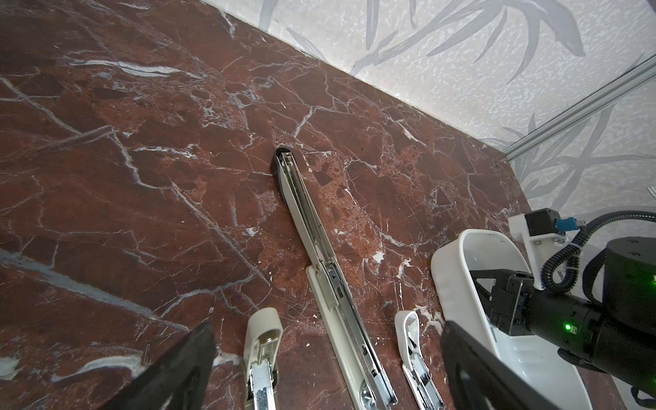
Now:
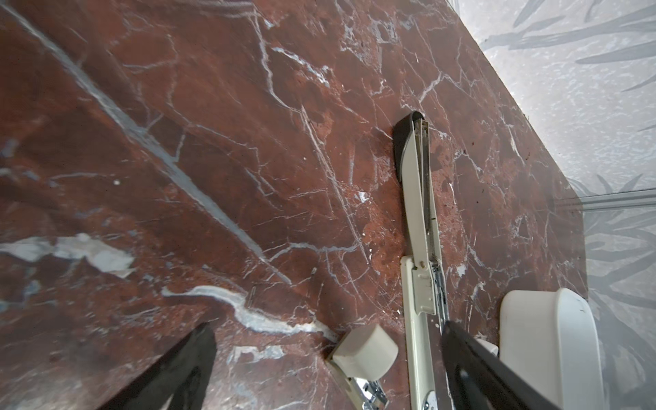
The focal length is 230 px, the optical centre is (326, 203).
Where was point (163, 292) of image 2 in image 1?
[52, 379]
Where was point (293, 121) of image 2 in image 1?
[165, 196]
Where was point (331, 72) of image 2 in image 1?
[197, 146]
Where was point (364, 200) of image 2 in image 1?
[253, 233]
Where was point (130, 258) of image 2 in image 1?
[16, 361]
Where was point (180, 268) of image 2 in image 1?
[67, 353]
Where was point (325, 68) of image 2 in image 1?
[190, 145]
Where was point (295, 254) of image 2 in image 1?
[188, 302]
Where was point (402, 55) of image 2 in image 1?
[267, 108]
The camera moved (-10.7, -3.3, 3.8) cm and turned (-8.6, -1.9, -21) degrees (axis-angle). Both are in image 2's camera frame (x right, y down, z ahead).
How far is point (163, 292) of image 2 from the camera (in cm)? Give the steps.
Same point in image 1: (52, 379)
Lens distortion: small, but non-square pixels can throw off triangulation
Depth: about 12.9 cm
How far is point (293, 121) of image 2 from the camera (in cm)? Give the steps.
Same point in image 1: (165, 196)
Lens distortion: small
Without the rotation = (165, 196) rotated by (8.6, 1.9, 21) degrees = (190, 105)
Disparity in x = 190 - 293 = -103 px
Pixels from centre = 190 - 326 = -136 px
Depth = (focal length * move right - pixels from centre * move ahead) / disparity = (230 * (-10.7) - (-136) * 3.8) / (-103) = (-2461 - (-516.8)) / (-103) = -1944.2 / (-103) = 18.9 cm
